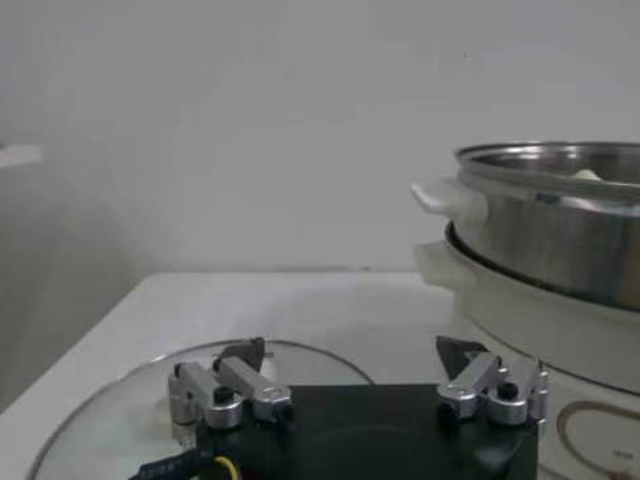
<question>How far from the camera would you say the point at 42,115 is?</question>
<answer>0.649 meters</answer>
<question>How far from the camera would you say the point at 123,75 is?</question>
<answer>0.626 meters</answer>
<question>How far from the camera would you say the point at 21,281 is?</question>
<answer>0.735 meters</answer>
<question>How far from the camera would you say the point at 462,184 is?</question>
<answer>0.340 meters</answer>
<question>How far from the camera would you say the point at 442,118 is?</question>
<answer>0.627 meters</answer>
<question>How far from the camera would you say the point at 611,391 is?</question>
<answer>0.267 meters</answer>
